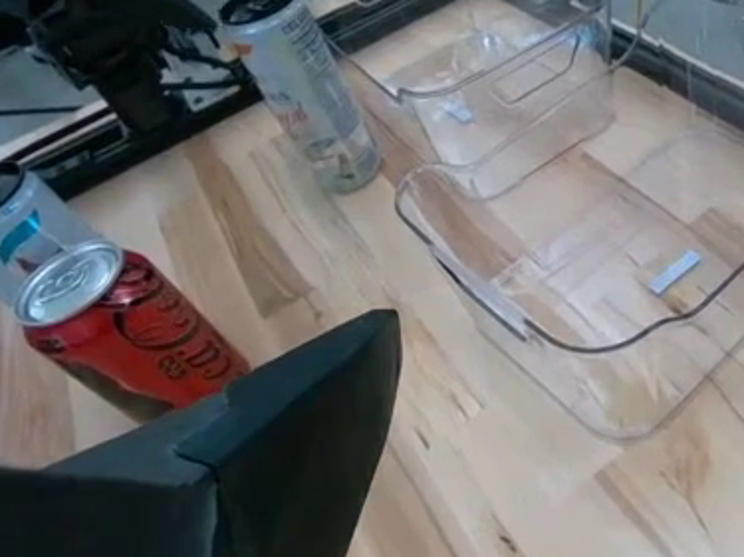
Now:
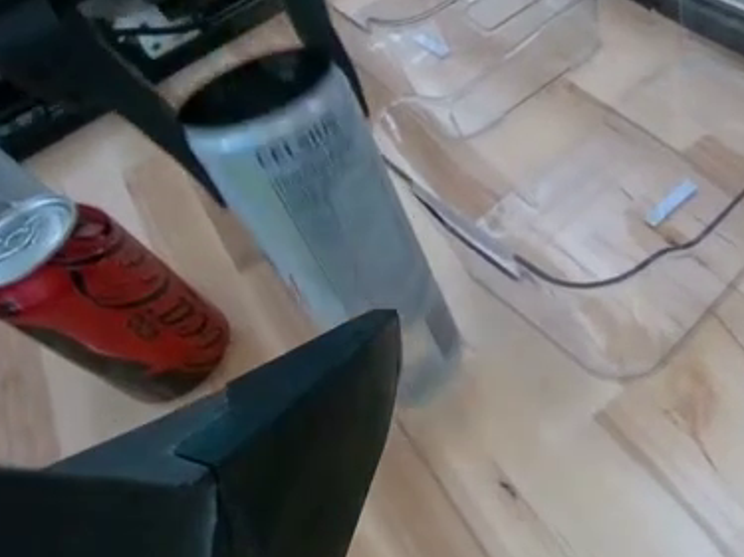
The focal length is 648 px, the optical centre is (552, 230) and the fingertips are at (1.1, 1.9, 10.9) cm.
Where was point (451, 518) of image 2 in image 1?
out of view
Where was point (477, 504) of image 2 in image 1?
[475, 555]
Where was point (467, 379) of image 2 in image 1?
[474, 434]
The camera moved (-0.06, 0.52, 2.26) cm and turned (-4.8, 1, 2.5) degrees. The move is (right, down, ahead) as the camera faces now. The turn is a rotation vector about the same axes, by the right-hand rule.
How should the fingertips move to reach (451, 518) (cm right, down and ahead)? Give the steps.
Match in image 1: out of view, so can't triangulate
Estimated depth ≈ 29.9 cm
Right of the camera = (x - centre x) × depth / focal length = (451 - 552) × 29.9 / 648 = -4.7 cm
Down from the camera = (y - centre y) × depth / focal length = (518 - 230) × 29.9 / 648 = 13.3 cm
From the fingertips = (right, down, depth) - fingertips = (-4.7, 13.3, 29.9) - (1.1, 1.9, 10.9) = (-5.8, 11.4, 19.0) cm
If I closed now, would that point be between the fingertips? no
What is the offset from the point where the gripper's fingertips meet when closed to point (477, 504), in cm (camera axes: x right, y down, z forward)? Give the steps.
Match in image 1: (475, 555)
Lens distortion: small, but the shift is too small to rely on once the turn is undone
Estimated depth ≈ 30.1 cm
Right of the camera = (x - centre x) × depth / focal length = (477 - 552) × 30.1 / 648 = -3.5 cm
Down from the camera = (y - centre y) × depth / focal length = (504 - 230) × 30.1 / 648 = 12.7 cm
From the fingertips = (right, down, depth) - fingertips = (-3.5, 12.7, 30.1) - (1.1, 1.9, 10.9) = (-4.6, 10.8, 19.2) cm
If I closed now, would that point be between the fingertips? no
